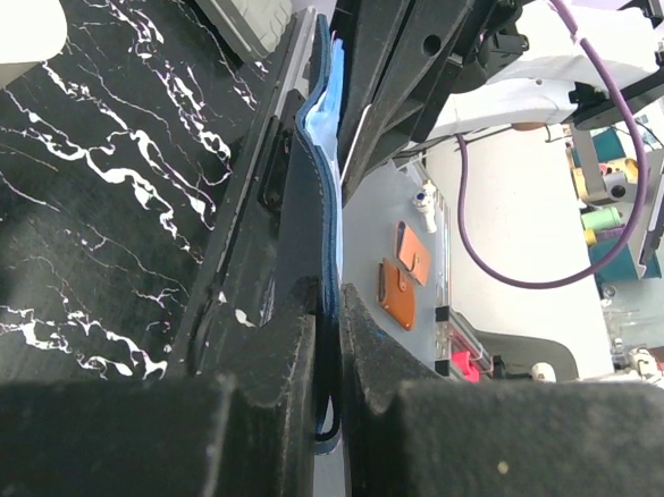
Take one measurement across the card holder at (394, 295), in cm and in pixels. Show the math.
Real span ~ 8.9 cm
Edges: (396, 264), (396, 320)
Apparent span = 320 - 264 = 56 px
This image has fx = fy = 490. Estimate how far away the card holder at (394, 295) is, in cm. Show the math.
Depth = focal length * real span / apparent span = 490 * 8.9 / 56 = 77.9 cm
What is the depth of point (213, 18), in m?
0.527
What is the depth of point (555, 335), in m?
2.338
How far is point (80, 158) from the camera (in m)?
0.365
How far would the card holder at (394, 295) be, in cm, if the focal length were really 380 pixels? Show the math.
Depth = focal length * real span / apparent span = 380 * 8.9 / 56 = 60.4 cm
